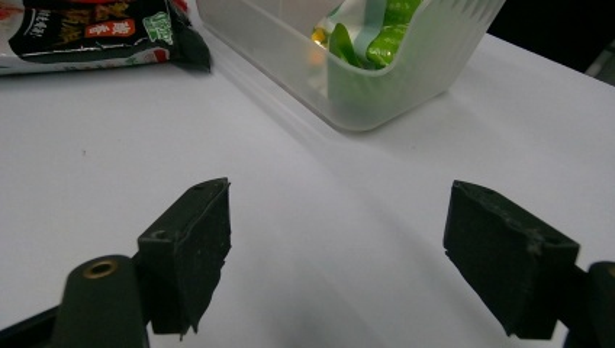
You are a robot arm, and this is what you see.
> Which sits in front relative to the camera, the black packet at (x=95, y=32) or the green bag at (x=377, y=28)?
the green bag
> Is it the point at (x=506, y=110) or the bin at (x=406, y=80) that's closer to the camera?
the bin at (x=406, y=80)
> Tell me how far it is between the green bag at (x=377, y=28) and the black packet at (x=95, y=32). [metres]
0.188 m
> Which is the closer of the two, the point at (x=269, y=167) or the point at (x=157, y=321)?
the point at (x=157, y=321)
> Of the two, the point at (x=267, y=160) and the point at (x=489, y=264), which one is farther back?
the point at (x=267, y=160)
> Determine whether the point at (x=218, y=25) is positioned farther from the camera than the point at (x=380, y=250). True or false?
true
